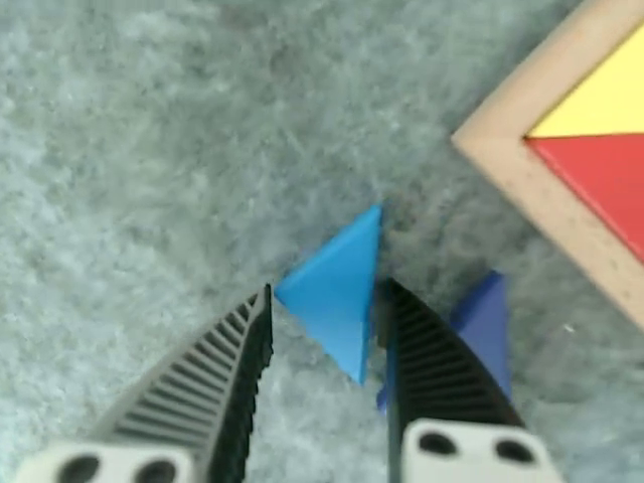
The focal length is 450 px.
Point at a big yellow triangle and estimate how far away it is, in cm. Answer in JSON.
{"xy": [605, 105], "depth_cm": 9.4}
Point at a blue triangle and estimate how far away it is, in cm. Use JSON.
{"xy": [325, 292], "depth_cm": 11.4}
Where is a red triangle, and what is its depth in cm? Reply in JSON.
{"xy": [602, 166], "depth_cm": 9.8}
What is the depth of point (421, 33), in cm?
10.1
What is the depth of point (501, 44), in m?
0.101
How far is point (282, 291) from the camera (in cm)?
11.6
